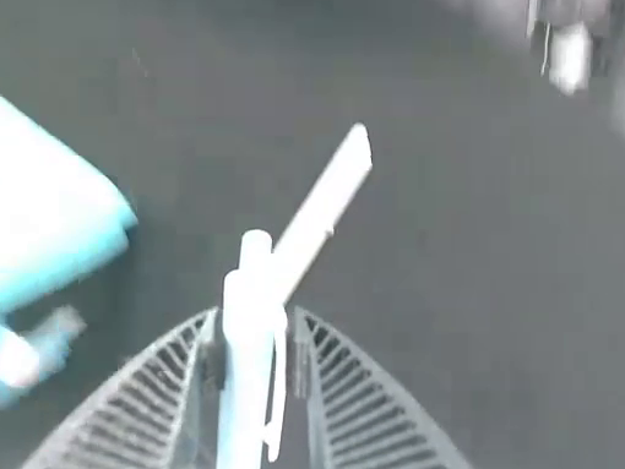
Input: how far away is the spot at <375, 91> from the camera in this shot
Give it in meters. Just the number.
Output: 0.431
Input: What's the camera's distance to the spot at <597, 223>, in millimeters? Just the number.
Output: 439
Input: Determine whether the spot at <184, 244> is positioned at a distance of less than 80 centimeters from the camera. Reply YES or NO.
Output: YES
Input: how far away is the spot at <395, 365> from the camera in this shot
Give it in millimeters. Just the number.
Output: 355
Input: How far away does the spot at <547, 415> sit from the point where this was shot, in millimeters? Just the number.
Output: 369
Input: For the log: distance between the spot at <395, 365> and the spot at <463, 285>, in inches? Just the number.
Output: 3.1
